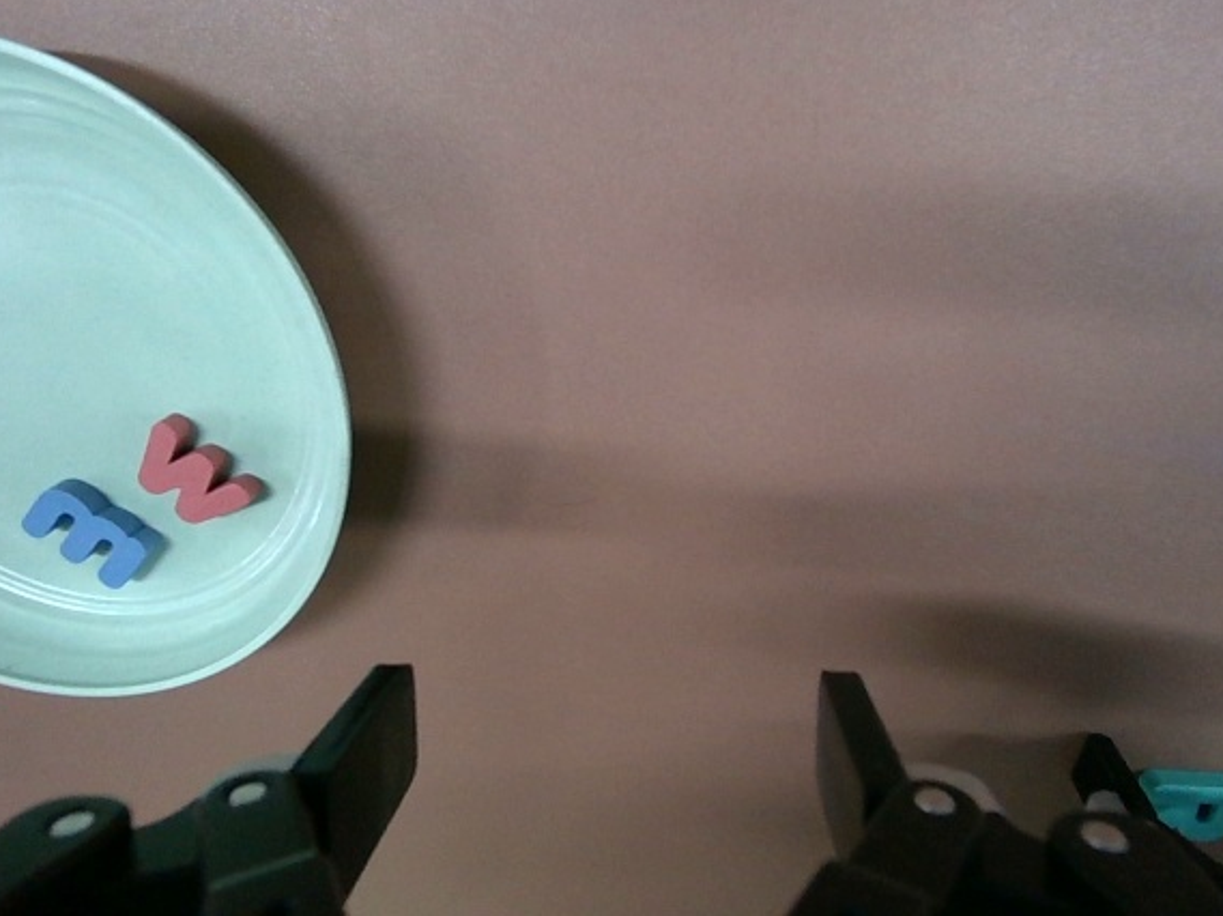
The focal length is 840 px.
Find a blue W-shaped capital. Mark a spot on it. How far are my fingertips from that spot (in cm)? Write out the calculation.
Where the fingertips would meet: at (616, 724), depth: about 16.4 cm
Blue W-shaped capital: at (72, 502), depth: about 26.2 cm
Ahead = object depth - fingertip depth = 26.2 - 16.4 = 9.8 cm
Right of the fingertips: about -17.9 cm
Down from the fingertips: about -3.3 cm
Straight-line distance = sqrt(ahead^2 + right^2 + down^2) = sqrt(9.8^2 + (-17.9)^2 + (-3.3)^2) = 20.7 cm
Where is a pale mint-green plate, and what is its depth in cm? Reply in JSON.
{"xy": [138, 293], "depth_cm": 24.8}
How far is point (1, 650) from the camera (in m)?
0.273
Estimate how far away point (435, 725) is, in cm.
30.3
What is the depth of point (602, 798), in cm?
31.3
